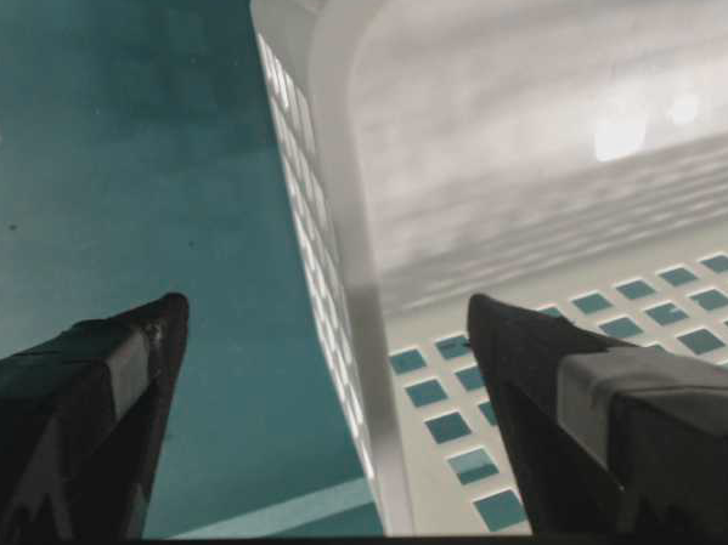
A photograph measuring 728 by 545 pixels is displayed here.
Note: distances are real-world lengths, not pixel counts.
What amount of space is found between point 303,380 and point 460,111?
9.9cm

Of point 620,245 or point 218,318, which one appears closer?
point 218,318

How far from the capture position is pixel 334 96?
95 mm

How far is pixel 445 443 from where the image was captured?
20.5 centimetres

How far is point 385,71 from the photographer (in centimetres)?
22.0

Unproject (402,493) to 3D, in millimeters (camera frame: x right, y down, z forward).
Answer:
(6, 37, 129)

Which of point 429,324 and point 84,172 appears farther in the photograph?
point 429,324

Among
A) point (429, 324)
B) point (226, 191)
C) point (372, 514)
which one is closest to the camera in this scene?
point (226, 191)

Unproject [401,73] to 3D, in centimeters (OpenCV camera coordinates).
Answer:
(1.1, -5.7, 22.1)

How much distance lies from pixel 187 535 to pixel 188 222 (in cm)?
11.5

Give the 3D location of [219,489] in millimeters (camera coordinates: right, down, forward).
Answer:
(-49, 74, 261)

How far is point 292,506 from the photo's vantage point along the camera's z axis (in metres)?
0.27

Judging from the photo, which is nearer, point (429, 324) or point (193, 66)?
point (193, 66)

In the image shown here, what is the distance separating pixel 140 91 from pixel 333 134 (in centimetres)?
12.3

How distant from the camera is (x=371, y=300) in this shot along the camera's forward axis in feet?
0.36

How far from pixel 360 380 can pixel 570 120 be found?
0.512 feet

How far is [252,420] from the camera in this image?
10.00 inches

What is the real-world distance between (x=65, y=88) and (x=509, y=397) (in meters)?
0.14

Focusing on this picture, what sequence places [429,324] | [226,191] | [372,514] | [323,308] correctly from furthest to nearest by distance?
1. [372,514]
2. [429,324]
3. [226,191]
4. [323,308]

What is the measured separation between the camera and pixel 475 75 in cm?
22.8

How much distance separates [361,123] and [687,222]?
12.7 centimetres

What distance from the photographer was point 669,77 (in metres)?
0.25

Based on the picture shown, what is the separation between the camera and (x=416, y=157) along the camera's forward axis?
0.765ft
